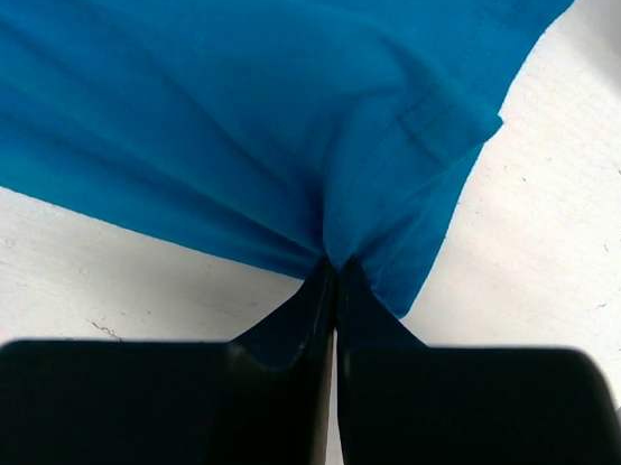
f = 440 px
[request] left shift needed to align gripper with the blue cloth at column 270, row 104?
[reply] Yes
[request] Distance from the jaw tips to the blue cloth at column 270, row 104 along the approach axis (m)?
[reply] 0.022 m.
